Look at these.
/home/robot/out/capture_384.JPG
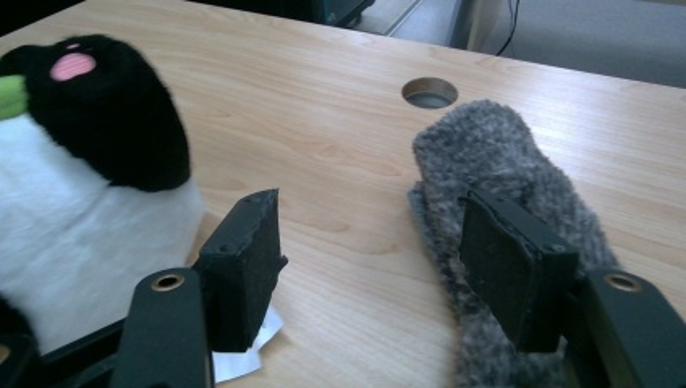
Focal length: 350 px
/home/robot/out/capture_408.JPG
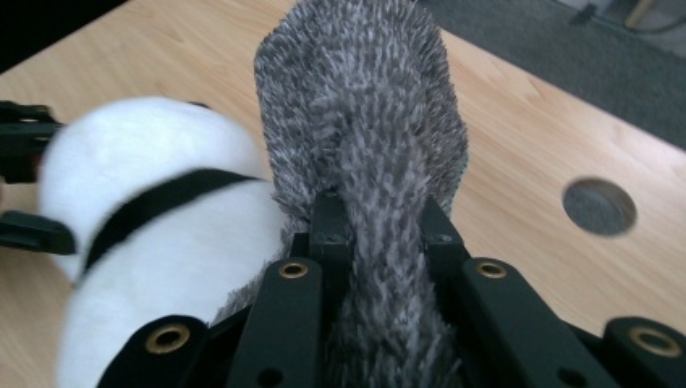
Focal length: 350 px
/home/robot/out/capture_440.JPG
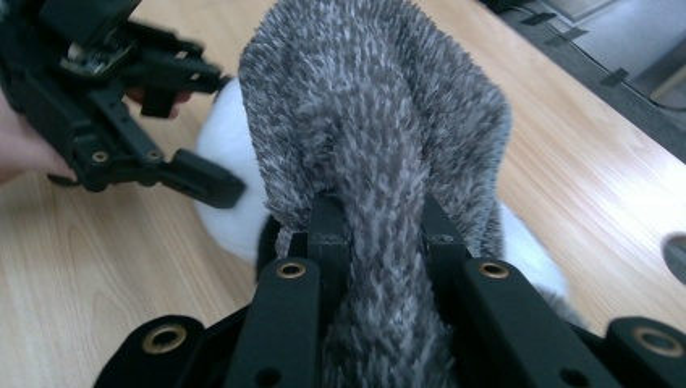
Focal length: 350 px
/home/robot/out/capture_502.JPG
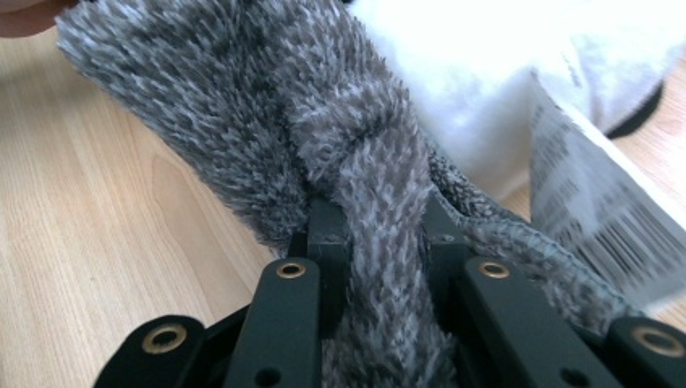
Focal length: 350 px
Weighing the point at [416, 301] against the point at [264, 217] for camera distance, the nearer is the point at [416, 301].
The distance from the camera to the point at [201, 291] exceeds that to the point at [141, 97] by 11.3cm.
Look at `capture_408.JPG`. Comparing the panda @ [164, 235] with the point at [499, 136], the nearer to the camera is the panda @ [164, 235].
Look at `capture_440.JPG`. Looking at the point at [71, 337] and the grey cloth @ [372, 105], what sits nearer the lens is the grey cloth @ [372, 105].
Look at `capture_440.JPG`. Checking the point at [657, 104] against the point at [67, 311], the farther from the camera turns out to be the point at [657, 104].
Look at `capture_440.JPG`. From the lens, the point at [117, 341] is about 22.6cm away.
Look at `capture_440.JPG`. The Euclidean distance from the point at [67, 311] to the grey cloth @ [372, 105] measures 25.7cm.
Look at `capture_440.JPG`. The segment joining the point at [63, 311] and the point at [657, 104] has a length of 171.9cm.
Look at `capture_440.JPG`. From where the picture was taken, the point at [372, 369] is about 6.9cm away.
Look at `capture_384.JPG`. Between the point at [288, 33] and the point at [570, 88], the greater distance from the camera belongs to the point at [288, 33].
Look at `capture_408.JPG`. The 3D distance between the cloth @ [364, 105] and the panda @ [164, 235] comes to 11.3cm.
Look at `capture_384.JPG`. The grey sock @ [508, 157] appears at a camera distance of 16.8cm.
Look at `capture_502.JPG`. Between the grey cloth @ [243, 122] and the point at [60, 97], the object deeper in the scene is the point at [60, 97].
